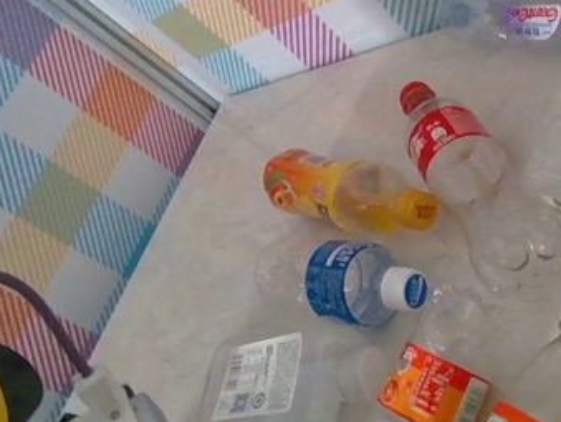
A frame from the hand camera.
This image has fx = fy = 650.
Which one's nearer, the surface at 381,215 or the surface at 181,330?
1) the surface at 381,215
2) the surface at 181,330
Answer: 1
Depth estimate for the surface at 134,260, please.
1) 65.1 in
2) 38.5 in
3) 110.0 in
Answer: 2
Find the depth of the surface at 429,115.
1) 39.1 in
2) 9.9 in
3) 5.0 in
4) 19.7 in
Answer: 4
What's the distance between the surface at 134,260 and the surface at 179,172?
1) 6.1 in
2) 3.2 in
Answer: 1
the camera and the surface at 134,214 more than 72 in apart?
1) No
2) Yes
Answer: 1
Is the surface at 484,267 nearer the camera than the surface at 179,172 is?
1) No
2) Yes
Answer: 2
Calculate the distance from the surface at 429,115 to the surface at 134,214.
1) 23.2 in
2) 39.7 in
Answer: 1
